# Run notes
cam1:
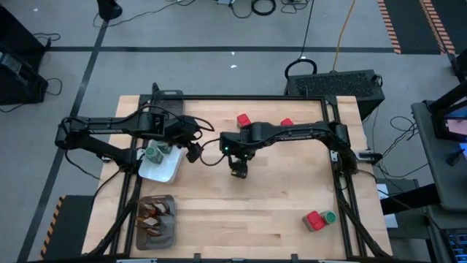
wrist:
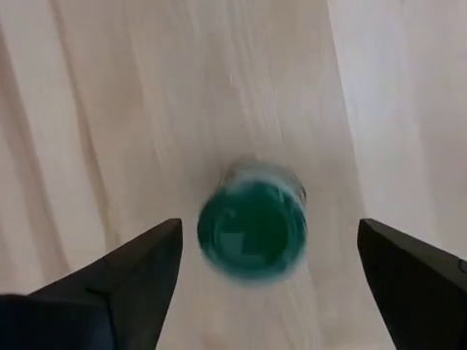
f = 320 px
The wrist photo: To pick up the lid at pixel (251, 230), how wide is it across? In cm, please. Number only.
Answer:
4
